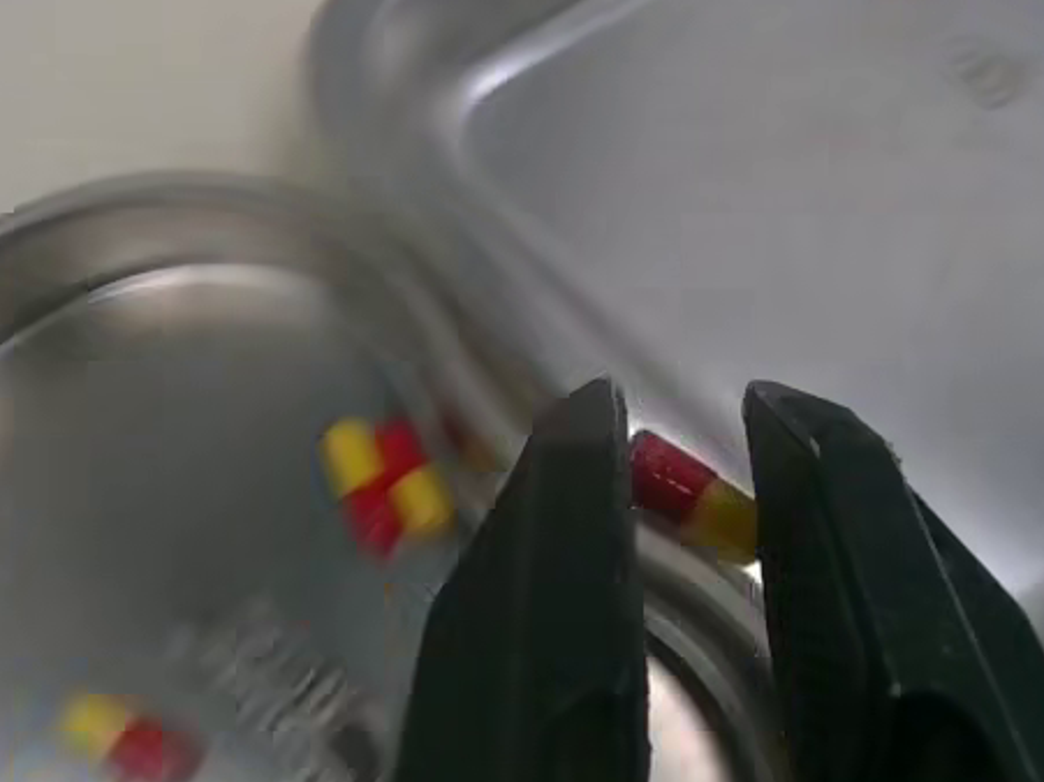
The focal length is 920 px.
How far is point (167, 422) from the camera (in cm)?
14.3
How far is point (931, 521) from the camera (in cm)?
7.2
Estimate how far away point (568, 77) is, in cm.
20.0
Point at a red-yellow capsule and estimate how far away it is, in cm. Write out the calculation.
Position in the image: (146, 753)
Opposite edges: (65, 711), (189, 779)
Size in pixels = sqrt((189 - 65)^2 + (779 - 711)^2) = 141 px
Physical size ≈ 2.0 cm
Distance from the camera = focal length * physical size / size in pixels = 920 * 2.0 / 141 = 13.0 cm
